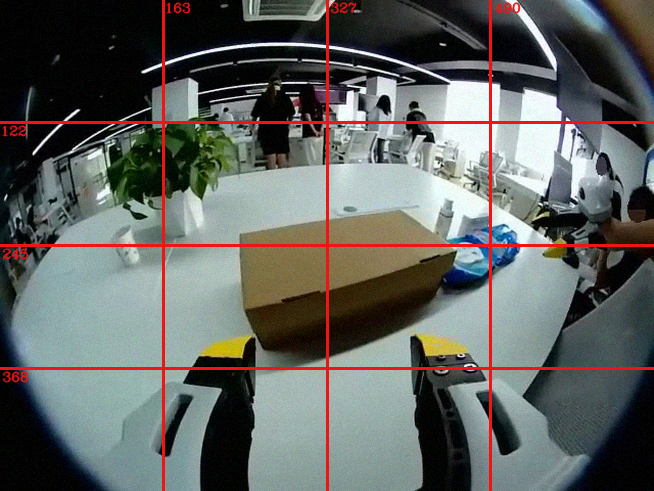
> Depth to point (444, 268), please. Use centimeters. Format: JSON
{"value_cm": 29.5}
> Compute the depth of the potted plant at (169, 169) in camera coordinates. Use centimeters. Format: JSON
{"value_cm": 34.9}
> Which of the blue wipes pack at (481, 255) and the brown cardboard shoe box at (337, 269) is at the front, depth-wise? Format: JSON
{"value": "brown cardboard shoe box"}
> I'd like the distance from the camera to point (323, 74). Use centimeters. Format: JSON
{"value_cm": 530.5}
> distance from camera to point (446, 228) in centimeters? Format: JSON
{"value_cm": 43.6}
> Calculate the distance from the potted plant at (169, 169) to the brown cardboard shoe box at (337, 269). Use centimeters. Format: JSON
{"value_cm": 42.6}
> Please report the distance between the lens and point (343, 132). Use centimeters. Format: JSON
{"value_cm": 428.5}
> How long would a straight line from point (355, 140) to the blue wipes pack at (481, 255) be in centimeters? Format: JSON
{"value_cm": 250.4}
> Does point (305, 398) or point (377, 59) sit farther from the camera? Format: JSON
{"value": "point (377, 59)"}
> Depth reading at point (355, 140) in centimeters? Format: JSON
{"value_cm": 250.1}
